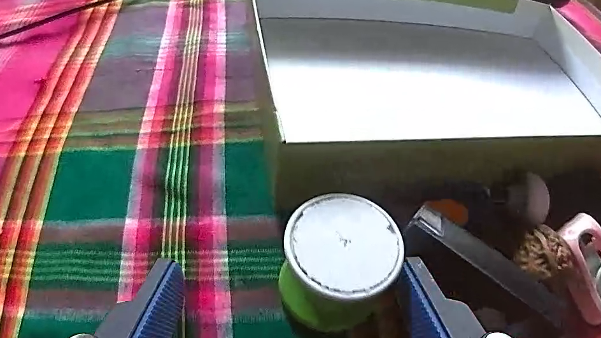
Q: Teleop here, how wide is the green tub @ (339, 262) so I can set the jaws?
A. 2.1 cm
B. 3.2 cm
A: B
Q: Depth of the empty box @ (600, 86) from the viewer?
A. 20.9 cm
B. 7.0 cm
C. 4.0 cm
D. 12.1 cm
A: A
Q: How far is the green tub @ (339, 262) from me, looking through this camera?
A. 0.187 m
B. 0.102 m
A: B
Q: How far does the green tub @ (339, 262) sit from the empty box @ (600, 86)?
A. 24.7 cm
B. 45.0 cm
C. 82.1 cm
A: A
